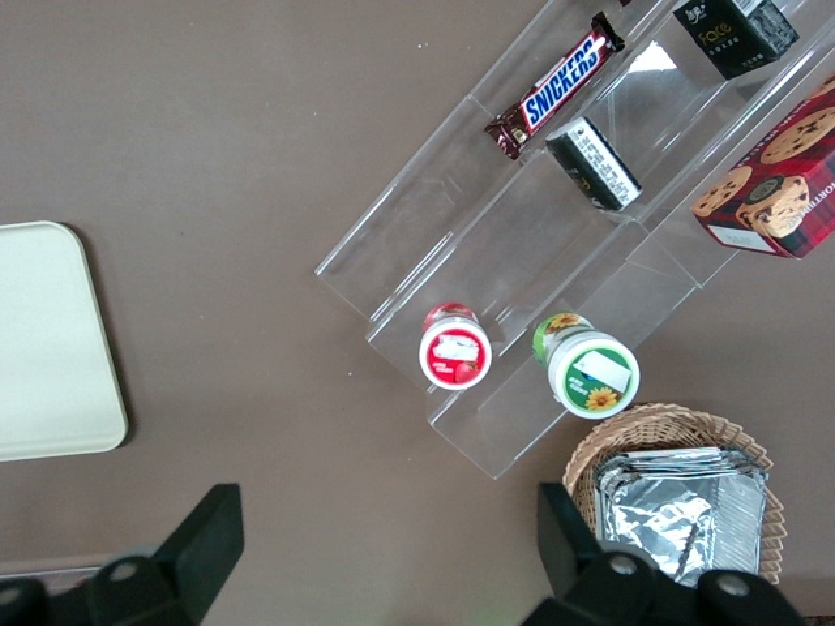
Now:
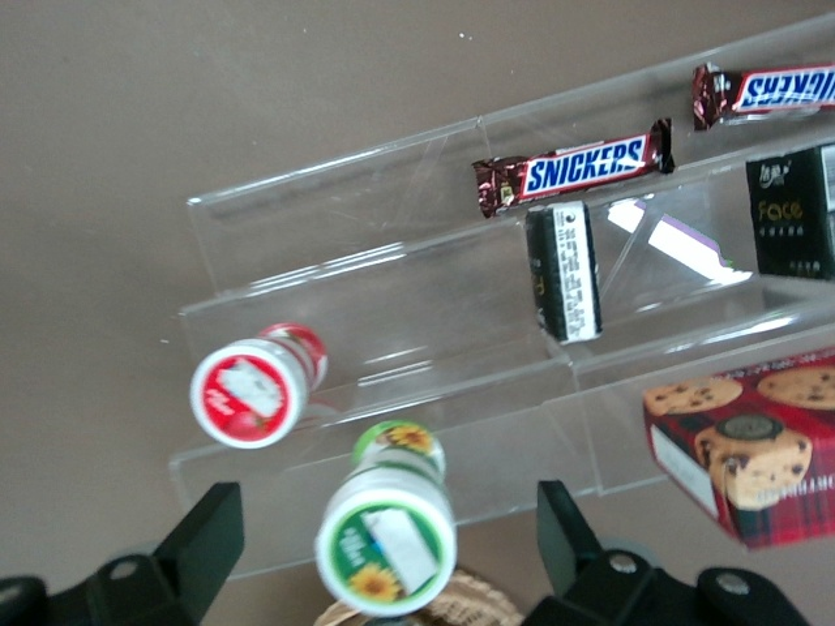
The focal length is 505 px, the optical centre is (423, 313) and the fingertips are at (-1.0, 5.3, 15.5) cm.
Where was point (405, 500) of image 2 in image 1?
[591, 345]
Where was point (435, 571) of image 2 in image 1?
[630, 373]
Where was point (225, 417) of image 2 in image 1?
[451, 375]
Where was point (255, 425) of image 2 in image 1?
[470, 369]
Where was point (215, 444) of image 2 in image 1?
[452, 394]
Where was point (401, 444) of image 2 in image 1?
[562, 326]
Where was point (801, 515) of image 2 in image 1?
[821, 219]
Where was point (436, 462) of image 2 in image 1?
[588, 325]
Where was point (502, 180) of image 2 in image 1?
[511, 128]
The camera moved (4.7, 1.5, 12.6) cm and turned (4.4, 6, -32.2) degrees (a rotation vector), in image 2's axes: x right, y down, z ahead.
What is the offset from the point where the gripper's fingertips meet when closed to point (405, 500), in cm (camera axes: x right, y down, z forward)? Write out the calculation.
Same point in image 1: (591, 345)
Lens distortion: small
With the camera's turn undone = (591, 345) rotated by (-4.4, -6, 32.2) degrees = (486, 451)
Disparity in x = 486 − 405 = 81 px
Pixels from centre = 486 − 423 = 63 px
Depth = (focal length × move right − pixels from centre × move ahead) ÷ disparity = (505 × 4.7 − 63 × 12.6) ÷ 81 = (2373.5 − 793.8) ÷ 81 = 1579.7 ÷ 81 = 19.5 cm
Right of the camera = (x − centre x) × depth ÷ focal length = (405 − 423) × 19.5 ÷ 505 = -0.7 cm
Down from the camera = (y − centre y) × depth ÷ focal length = (500 − 313) × 19.5 ÷ 505 = 7.2 cm
Offset = (right, down, depth) − fingertips = (-0.7, 7.2, 19.5) − (-1.0, 5.3, 15.5) = (0.3, 1.9, 4.0) cm
Between the fingers? no
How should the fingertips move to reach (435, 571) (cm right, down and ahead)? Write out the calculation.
Same point in image 1: (630, 373)
Lens distortion: small
With the camera's turn undone = (630, 373) rotated by (-4.4, -6, 32.2) degrees = (504, 494)
Disparity in y = 494 − 571 = -77 px
Pixels from centre = 494 − 313 = 181 px
Depth = (focal length × move down − pixels from centre × move ahead) ÷ disparity = (505 × 1.5 − 181 × 12.6) ÷ (-77) = (757.5 − 2280.6) ÷ (-77) = -1523.1 ÷ (-77) = 19.8 cm
Right of the camera = (x − centre x) × depth ÷ focal length = (435 − 423) × 19.8 ÷ 505 = 0.5 cm
Down from the camera = (y − centre y) × depth ÷ focal length = (571 − 313) × 19.8 ÷ 505 = 10.1 cm
Offset = (right, down, depth) − fingertips = (0.5, 10.1, 19.8) − (-1.0, 5.3, 15.5) = (1.5, 4.8, 4.3) cm
Between the fingers? no
